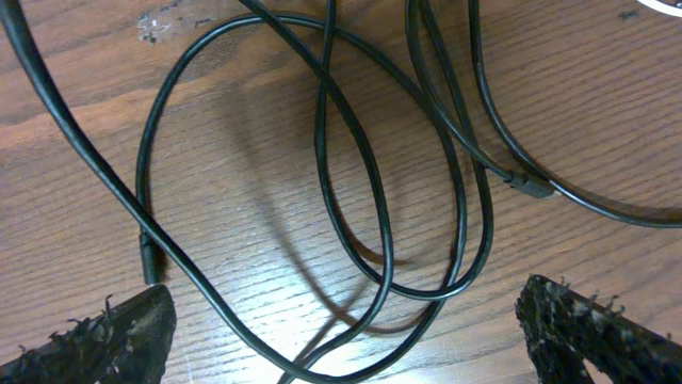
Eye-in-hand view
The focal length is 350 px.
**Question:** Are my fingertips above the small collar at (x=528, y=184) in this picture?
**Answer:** no

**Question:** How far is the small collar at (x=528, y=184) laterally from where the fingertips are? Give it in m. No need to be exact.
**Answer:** 0.09 metres to the right

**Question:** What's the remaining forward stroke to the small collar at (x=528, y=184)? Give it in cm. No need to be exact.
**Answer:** 8 centimetres

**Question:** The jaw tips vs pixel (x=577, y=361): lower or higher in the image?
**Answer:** higher

